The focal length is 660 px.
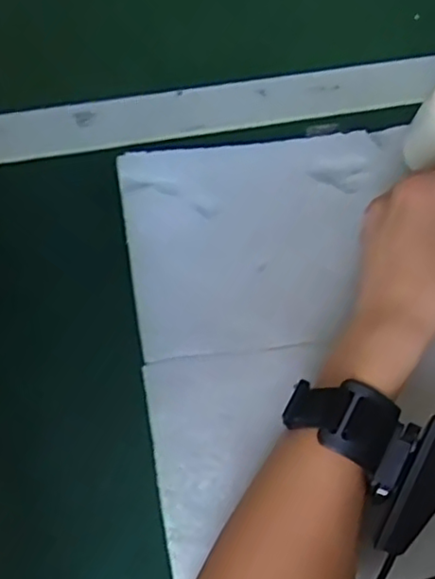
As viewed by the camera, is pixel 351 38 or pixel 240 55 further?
pixel 240 55

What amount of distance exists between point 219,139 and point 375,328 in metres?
0.20

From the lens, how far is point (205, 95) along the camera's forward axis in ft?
1.54

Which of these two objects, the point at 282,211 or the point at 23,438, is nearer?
the point at 23,438

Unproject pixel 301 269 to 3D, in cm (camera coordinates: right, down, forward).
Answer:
(5.2, -1.2, 40.4)

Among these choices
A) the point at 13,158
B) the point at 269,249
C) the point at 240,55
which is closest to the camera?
the point at 269,249

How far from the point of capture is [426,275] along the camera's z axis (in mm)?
318

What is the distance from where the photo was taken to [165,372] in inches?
14.78

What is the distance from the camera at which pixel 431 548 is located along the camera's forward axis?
328mm

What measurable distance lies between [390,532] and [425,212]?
0.533 feet

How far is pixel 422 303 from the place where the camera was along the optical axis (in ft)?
1.02

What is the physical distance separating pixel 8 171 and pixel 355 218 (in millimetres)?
226

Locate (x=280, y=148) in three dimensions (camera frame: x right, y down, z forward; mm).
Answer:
(42, -93, 440)

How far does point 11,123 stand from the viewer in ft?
1.53

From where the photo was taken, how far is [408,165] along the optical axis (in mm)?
415

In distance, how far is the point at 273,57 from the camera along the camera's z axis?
0.94m

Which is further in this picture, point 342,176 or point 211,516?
point 342,176

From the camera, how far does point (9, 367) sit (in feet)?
1.23

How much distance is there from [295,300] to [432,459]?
0.421ft

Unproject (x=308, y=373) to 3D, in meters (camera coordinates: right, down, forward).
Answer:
(0.052, 0.048, 0.369)

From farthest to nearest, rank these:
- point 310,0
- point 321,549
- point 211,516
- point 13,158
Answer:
point 310,0
point 13,158
point 211,516
point 321,549

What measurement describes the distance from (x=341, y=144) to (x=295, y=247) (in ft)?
0.28

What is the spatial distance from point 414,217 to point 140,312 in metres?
0.17
